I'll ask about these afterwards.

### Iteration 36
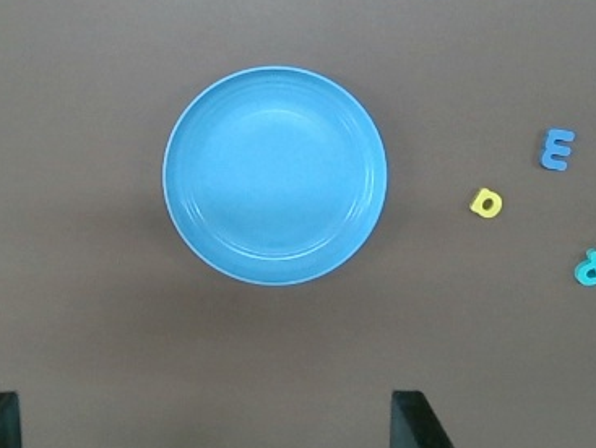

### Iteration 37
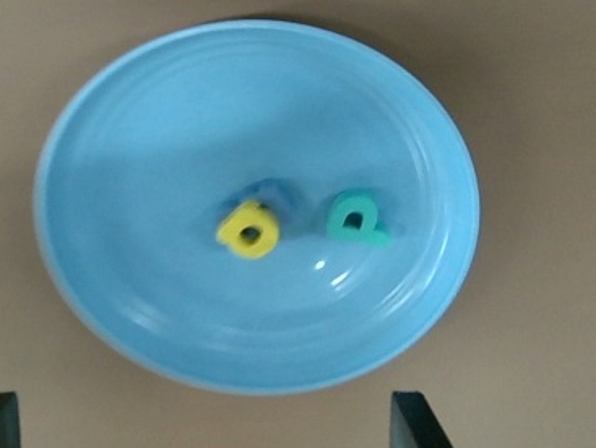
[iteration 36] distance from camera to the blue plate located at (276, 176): 23 in
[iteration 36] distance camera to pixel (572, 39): 22 in
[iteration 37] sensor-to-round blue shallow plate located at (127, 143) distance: 11 in
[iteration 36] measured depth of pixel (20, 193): 22 in
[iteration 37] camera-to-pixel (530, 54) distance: 11 in
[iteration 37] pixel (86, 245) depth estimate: 12 in
